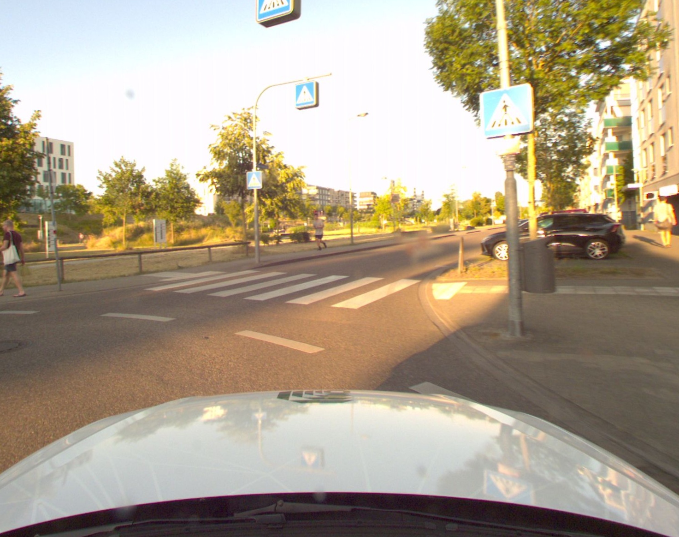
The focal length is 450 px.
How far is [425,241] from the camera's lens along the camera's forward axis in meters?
31.2

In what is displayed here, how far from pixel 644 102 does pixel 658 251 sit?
76.2ft

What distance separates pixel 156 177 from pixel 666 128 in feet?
122

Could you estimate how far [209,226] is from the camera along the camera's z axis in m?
45.0

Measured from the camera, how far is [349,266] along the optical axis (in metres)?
15.0

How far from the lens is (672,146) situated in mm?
25430

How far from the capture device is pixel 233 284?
10.9 metres

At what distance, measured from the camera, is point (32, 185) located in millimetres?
13913

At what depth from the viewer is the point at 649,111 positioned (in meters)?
31.2

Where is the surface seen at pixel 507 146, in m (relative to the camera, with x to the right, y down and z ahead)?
(9.19, -6.76, 24.98)

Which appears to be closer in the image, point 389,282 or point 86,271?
point 389,282

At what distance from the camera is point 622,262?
1309 centimetres

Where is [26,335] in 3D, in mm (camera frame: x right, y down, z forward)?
(-4520, 936, 6226)

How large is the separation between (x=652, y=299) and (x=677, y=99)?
880 inches

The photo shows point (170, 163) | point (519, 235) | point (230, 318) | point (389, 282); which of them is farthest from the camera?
point (170, 163)

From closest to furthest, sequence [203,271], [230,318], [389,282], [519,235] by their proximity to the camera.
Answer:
[230,318] → [389,282] → [203,271] → [519,235]

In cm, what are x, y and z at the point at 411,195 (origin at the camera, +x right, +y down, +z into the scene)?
(768, -803, 4916)

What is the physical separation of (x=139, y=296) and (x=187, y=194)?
1310 inches

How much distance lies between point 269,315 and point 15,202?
11.3m

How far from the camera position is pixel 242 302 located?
853cm

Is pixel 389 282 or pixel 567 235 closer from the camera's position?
pixel 389 282

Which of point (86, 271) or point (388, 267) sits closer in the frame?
point (388, 267)

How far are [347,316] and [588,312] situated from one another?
140 inches
